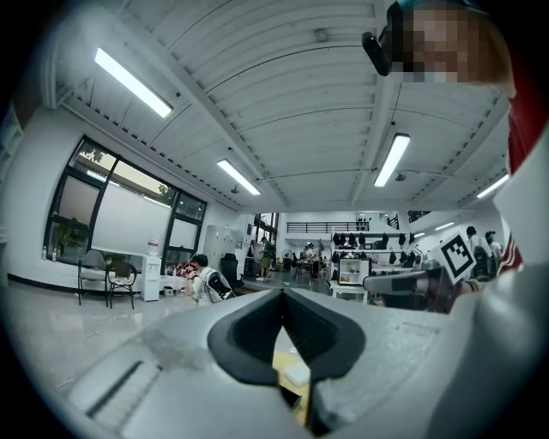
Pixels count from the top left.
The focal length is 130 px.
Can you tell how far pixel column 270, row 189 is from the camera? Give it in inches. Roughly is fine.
about 112in
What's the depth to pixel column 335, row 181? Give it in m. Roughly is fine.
about 2.58m
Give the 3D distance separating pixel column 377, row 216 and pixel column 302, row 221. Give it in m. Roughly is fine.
about 4.33m
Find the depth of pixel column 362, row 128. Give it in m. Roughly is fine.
about 1.28m
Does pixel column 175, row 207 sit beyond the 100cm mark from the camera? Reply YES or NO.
YES
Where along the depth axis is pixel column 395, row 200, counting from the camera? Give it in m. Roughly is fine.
about 2.77m
